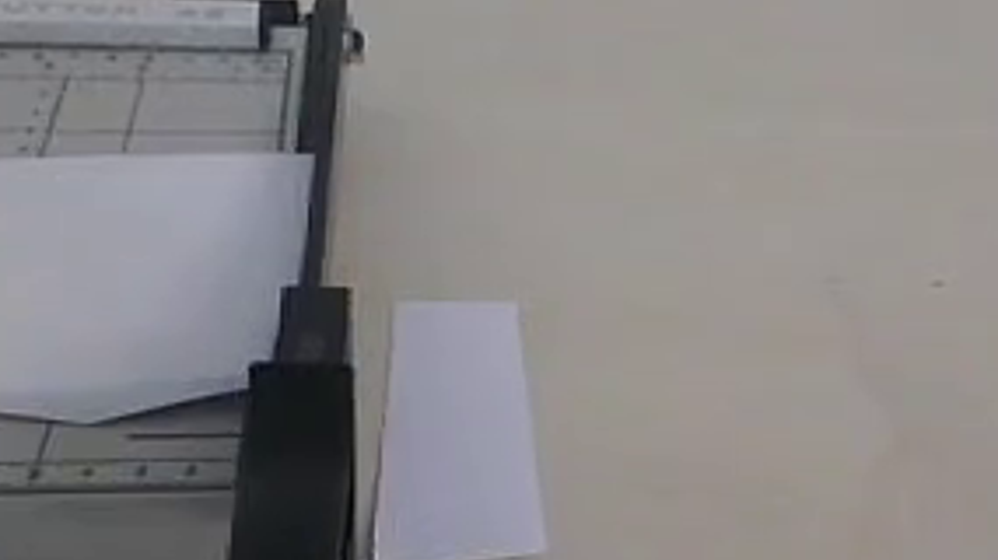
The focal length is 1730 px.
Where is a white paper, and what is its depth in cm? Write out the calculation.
Pixel: (456, 484)
Edge pixels: (383, 437), (534, 437)
Size in the image = 534 - 383 = 151 px
True size ~ 3.7 cm
Depth = focal length * true size / size in the image = 1730 * 3.7 / 151 = 42.4 cm
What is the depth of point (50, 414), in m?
0.365
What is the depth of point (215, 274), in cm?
40.9
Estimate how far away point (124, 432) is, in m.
0.362
